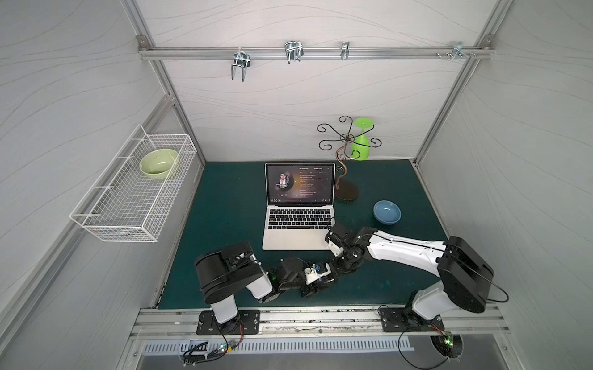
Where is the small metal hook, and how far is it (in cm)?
(344, 53), 79.5 cm
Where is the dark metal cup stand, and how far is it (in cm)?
(347, 191), 109.9 cm
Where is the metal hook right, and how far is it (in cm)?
(458, 45), 78.0 cm
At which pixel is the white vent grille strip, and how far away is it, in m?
(187, 346), 0.714 m
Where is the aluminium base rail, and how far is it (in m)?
(305, 321), 0.763 m
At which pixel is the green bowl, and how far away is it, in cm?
(156, 164), 74.6 cm
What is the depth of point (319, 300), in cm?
78.1
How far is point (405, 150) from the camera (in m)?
1.230
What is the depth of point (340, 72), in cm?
90.0
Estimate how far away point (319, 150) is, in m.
0.832
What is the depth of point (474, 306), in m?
0.439
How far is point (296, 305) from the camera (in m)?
0.790
